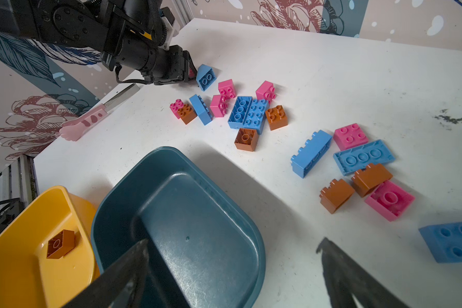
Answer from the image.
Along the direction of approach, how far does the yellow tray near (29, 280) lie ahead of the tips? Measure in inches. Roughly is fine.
5 inches in the pointing direction.

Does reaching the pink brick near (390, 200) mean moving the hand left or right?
Right, no doubt.

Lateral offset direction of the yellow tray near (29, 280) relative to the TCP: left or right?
For the yellow tray near (29, 280), it's left.

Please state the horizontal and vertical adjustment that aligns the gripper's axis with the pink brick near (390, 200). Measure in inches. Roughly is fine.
Move the gripper 7 inches to the right and 2 inches down.

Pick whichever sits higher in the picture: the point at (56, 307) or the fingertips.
In the picture, the fingertips appear higher than the point at (56, 307).

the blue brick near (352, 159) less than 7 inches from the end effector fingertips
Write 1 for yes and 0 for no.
0

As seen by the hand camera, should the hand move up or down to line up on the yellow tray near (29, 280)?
Down in the wrist-cam view.

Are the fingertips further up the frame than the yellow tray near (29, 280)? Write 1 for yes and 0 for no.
1.

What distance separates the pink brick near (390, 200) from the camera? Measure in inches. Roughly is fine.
Maybe 8 inches.

